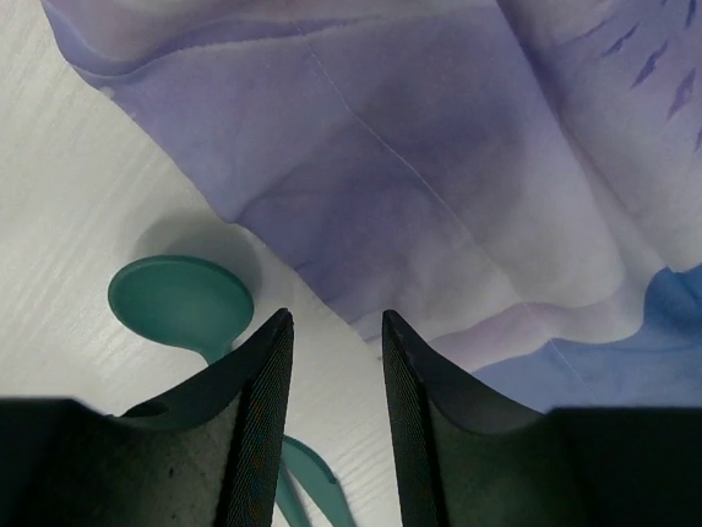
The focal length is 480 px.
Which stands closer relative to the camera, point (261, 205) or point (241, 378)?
point (241, 378)

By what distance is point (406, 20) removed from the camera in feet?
0.345

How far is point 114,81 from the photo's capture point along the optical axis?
0.115m

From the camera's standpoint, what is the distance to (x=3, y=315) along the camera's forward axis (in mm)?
160

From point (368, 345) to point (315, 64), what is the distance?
8.8 cm

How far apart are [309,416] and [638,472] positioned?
0.524 ft

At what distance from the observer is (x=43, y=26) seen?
0.379 ft

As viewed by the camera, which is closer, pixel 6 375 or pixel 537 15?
pixel 537 15

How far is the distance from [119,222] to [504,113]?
112mm

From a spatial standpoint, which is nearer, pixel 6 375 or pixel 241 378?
pixel 241 378

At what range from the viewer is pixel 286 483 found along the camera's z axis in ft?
0.657

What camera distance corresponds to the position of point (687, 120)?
116mm

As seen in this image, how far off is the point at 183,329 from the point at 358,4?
0.353 ft

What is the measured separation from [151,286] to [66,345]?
0.049 m

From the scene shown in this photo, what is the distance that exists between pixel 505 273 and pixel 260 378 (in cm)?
7.7

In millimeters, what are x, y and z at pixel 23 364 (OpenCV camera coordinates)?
(-118, 37, 170)

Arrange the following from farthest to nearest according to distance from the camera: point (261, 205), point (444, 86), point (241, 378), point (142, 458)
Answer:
point (261, 205)
point (444, 86)
point (241, 378)
point (142, 458)

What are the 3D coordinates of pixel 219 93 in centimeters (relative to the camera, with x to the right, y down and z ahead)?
(-3.3, -4.3, 12.1)

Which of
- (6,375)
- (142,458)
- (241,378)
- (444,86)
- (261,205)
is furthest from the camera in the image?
(6,375)

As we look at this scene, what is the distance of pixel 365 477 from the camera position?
0.198 metres

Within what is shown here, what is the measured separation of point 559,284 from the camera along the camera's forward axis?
0.442 feet

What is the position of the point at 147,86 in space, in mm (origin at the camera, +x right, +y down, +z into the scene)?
(-51, -44, 118)

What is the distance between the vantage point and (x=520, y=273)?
5.32 inches
